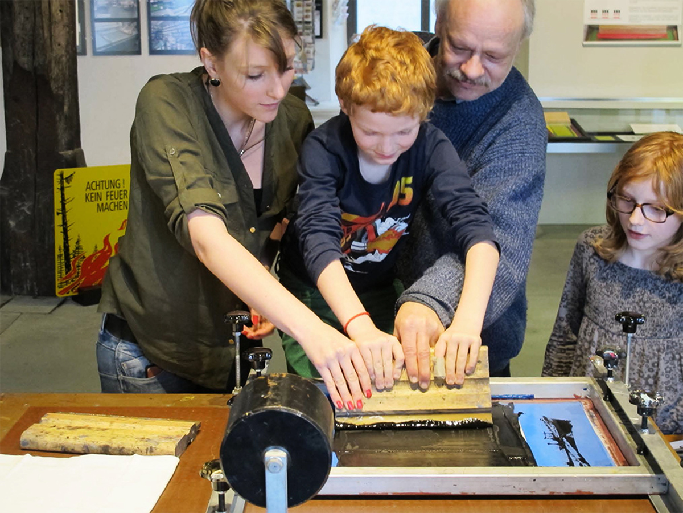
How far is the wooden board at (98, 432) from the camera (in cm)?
131.2
